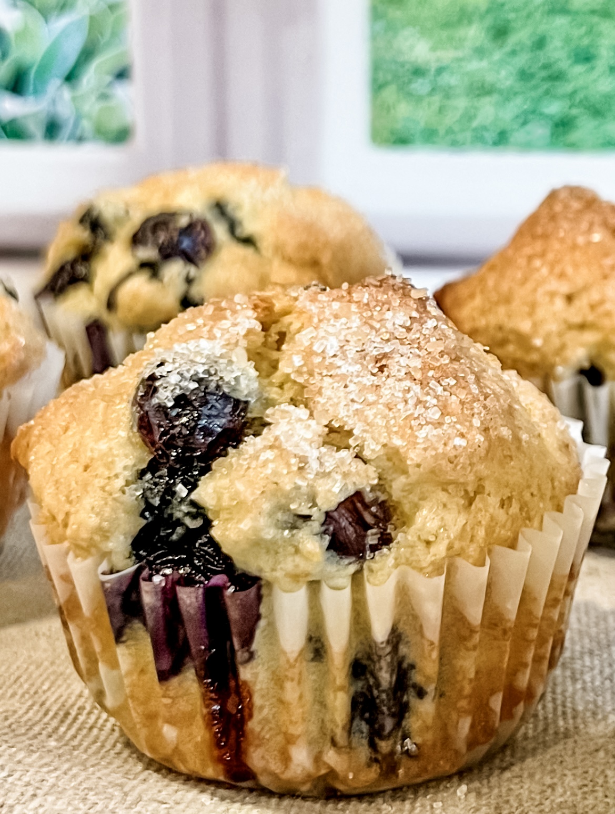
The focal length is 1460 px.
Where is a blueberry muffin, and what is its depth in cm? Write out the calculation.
Location: (310, 537)
Edge pixels: (37, 501), (574, 574)
Size in pixels = √((574 − 37)² + (574 − 501)²) = 542 px
Physical size ≈ 6.8 cm
Depth = focal length × physical size ÷ size in pixels = 1460 × 6.8 ÷ 542 = 18.3 cm
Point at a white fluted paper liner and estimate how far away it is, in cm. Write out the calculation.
Location: (354, 663)
Edge pixels: (102, 704), (565, 626)
Size in pixels = √((565 − 102)² + (704 − 626)²) = 470 px
Physical size ≈ 5.9 cm
Depth = focal length × physical size ÷ size in pixels = 1460 × 5.9 ÷ 470 = 18.3 cm
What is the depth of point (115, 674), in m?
0.191
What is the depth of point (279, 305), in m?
0.197
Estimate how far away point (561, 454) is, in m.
0.201
